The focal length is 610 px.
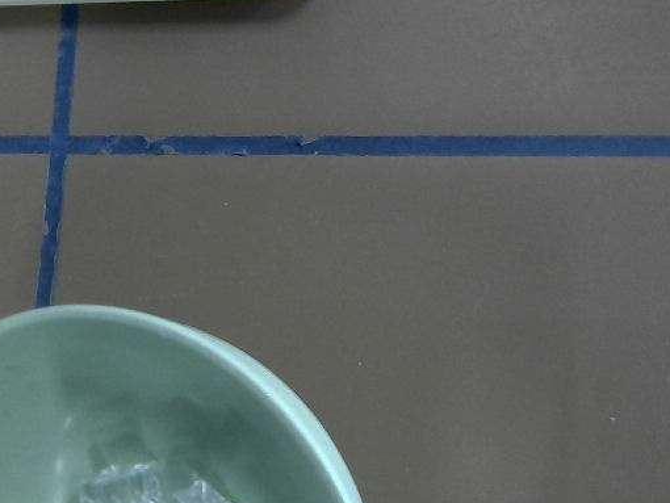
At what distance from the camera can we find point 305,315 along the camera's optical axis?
29.7 centimetres

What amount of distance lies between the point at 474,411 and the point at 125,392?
0.163 m

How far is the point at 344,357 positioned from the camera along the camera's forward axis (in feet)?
0.963

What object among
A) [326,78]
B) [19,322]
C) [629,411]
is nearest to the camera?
[19,322]

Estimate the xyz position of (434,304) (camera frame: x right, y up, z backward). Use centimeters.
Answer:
(4.7, -2.5, -29.1)

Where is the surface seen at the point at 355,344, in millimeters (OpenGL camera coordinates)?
(10, -45, -294)

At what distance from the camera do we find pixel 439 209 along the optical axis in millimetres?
295

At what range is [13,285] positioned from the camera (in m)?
0.315

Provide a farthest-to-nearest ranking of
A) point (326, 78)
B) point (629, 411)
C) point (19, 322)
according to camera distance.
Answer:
point (326, 78) > point (629, 411) > point (19, 322)

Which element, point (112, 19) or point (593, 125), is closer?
point (593, 125)

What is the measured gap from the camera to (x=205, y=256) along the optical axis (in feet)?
1.002

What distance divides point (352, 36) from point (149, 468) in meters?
0.222

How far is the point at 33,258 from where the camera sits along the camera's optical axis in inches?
12.41

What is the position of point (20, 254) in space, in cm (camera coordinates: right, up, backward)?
(-16.6, -0.1, -31.6)

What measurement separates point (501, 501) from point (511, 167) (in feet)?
0.507

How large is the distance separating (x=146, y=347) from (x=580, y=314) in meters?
0.196

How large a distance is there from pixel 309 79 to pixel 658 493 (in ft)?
0.825

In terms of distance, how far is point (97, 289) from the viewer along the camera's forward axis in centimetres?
31.0

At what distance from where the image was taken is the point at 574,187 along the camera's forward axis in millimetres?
289

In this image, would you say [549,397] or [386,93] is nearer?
[549,397]

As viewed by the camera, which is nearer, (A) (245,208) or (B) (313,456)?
(B) (313,456)

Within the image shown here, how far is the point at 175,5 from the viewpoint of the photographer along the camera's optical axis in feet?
1.048

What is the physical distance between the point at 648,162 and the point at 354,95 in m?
0.142
